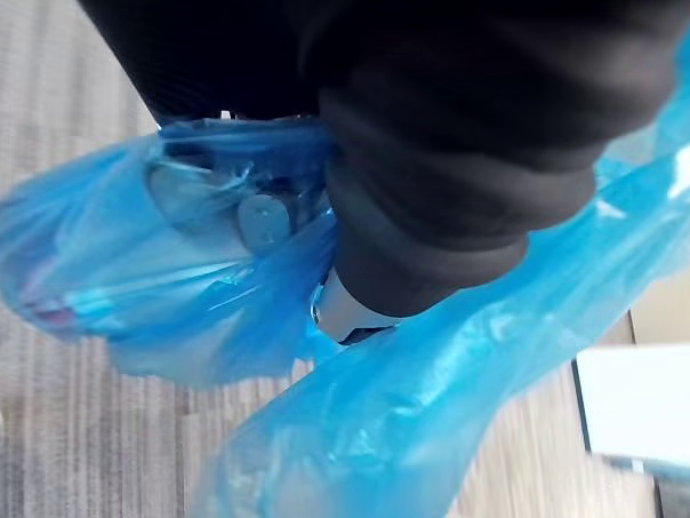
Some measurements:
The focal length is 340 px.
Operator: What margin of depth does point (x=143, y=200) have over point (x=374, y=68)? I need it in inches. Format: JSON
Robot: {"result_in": 1.5}
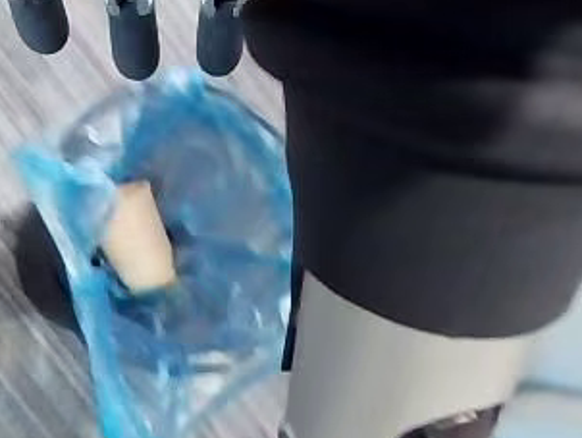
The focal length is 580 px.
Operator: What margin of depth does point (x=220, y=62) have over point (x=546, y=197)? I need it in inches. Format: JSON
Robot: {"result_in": 4.9}
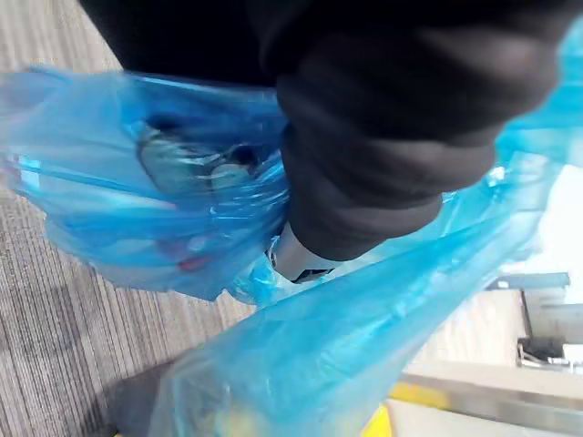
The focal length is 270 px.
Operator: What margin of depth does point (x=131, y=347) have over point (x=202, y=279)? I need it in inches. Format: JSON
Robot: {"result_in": 14.0}
